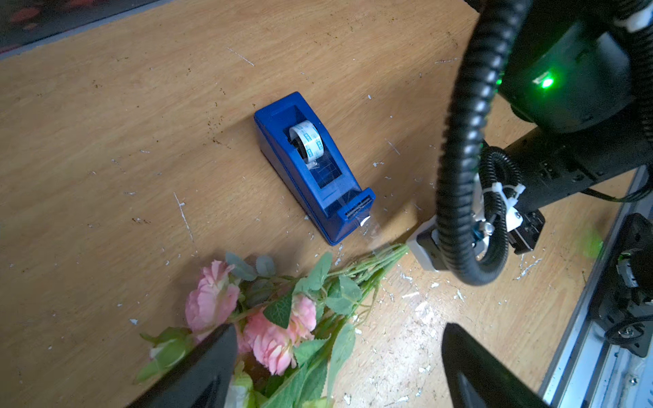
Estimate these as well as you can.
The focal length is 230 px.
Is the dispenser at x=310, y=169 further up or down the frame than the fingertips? up
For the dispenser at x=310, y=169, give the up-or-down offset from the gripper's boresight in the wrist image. up 1.2 centimetres
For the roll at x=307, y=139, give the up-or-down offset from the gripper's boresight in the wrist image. up 4.1 centimetres
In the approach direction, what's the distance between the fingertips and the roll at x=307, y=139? approx. 16.7 centimetres
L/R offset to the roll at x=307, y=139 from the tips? left 2.5 centimetres
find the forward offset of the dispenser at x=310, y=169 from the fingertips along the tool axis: approx. 16.7 centimetres
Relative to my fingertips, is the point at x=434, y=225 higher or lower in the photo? higher
